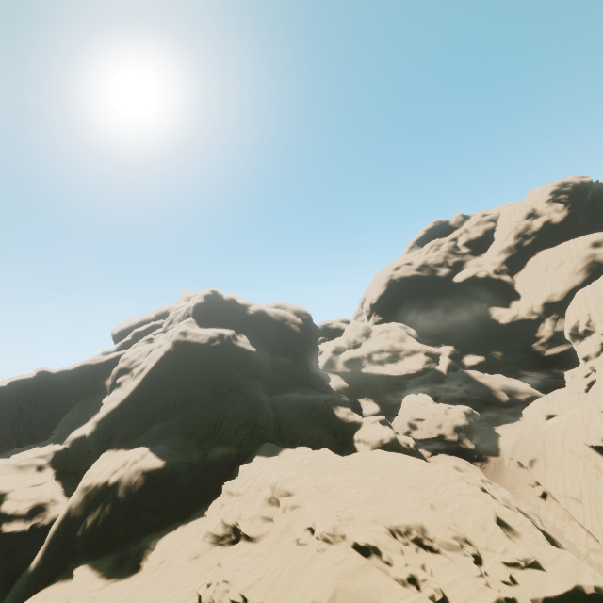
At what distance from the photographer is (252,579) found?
18.2 m

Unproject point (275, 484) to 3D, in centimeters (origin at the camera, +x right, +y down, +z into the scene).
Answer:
(-223, 1579, 2598)

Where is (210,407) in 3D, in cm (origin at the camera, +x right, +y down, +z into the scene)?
(-1337, 1559, 4434)

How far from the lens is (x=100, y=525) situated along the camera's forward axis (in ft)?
91.2

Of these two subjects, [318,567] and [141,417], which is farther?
[141,417]

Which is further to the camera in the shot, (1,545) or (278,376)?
(278,376)

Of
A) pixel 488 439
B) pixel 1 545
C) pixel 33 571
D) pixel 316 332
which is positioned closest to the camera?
pixel 33 571

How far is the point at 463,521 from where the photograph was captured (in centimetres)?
2334

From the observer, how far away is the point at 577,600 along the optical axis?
1833cm

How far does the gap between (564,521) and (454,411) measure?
81.5 feet

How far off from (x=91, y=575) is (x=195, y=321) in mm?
36178

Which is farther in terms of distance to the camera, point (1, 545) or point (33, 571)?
point (1, 545)

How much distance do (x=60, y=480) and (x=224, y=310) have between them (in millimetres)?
37385

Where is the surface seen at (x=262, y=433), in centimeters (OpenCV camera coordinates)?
(-557, 1885, 4294)

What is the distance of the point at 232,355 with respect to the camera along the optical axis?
4872cm

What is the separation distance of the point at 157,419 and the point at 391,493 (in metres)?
32.2

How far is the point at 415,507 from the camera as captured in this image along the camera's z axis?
78.1 ft

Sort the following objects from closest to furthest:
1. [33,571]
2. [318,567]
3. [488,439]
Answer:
[318,567]
[33,571]
[488,439]

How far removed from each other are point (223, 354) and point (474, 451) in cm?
4660

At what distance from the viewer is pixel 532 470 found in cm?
4206

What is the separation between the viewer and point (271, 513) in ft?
78.4

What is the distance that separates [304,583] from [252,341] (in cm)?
4519

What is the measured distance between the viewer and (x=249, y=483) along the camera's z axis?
28.1 m
